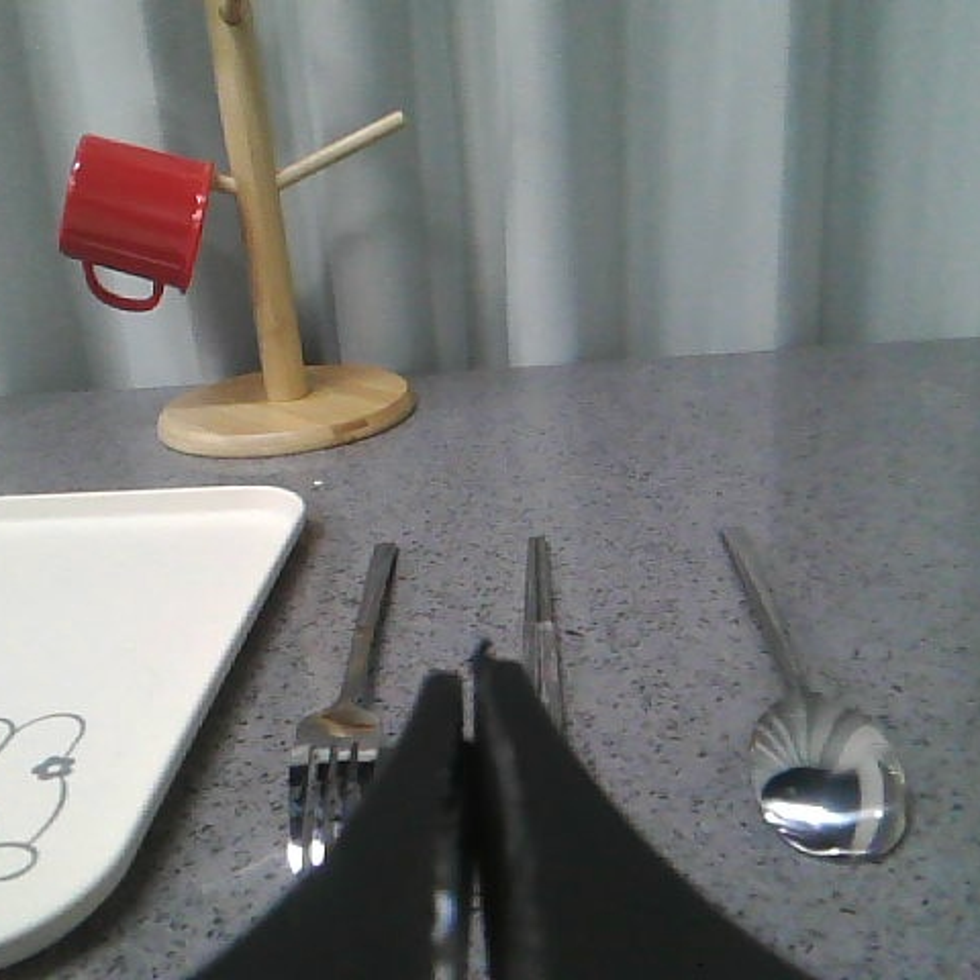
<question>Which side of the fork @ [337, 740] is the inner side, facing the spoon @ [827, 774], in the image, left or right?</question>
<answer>right</answer>
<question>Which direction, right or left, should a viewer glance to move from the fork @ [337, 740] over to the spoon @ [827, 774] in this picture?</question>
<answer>right</answer>
